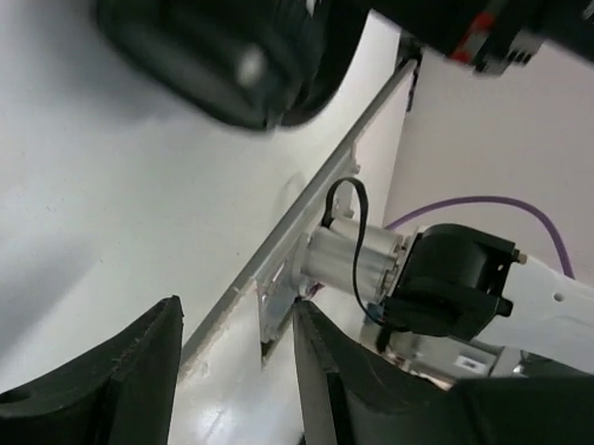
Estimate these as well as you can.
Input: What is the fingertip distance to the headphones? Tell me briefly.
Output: Something like 3.2 in.
